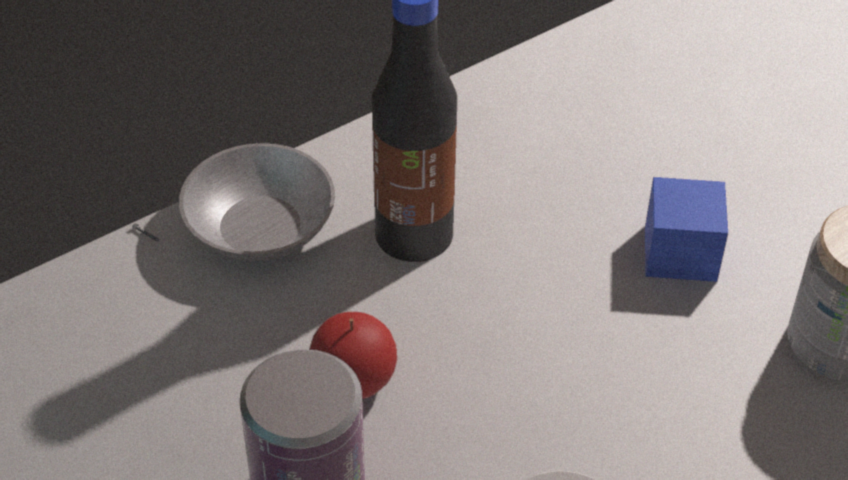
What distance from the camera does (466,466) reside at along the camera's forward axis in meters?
1.006

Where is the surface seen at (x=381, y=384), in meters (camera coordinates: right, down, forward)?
(-0.029, 0.098, 1.020)

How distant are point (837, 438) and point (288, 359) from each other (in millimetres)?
382

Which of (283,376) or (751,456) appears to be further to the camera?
(751,456)

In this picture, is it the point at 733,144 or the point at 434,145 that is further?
the point at 733,144

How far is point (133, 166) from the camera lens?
219.4 centimetres

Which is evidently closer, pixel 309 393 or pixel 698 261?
pixel 309 393

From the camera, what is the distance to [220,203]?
1160 mm

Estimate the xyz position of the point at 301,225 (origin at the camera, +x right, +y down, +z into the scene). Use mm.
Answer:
(-93, -11, 1149)

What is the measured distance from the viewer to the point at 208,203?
45.39 inches

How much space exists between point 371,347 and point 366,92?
4.376 feet

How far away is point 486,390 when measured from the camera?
3.442ft

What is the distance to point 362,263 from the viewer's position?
1.129 meters

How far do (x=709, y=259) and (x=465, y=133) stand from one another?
0.238 metres

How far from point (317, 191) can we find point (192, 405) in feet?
0.672

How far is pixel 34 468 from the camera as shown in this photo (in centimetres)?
100.2

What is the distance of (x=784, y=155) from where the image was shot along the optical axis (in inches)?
47.73

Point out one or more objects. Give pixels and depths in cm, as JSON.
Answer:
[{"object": "cube", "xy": [686, 229], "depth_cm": 108.2}, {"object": "bottle", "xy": [414, 139], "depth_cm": 103.8}]
